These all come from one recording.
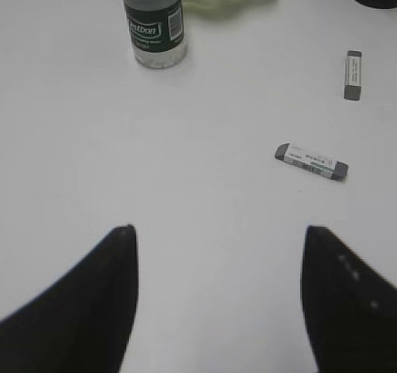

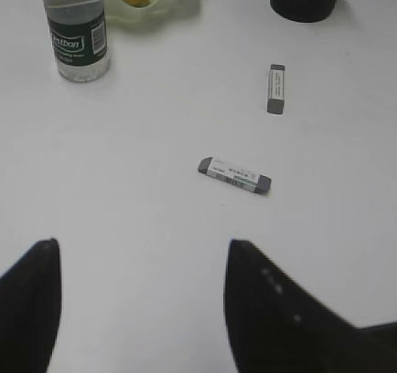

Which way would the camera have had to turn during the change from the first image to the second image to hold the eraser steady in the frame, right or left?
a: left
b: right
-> a
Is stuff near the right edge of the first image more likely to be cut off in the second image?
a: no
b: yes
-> a
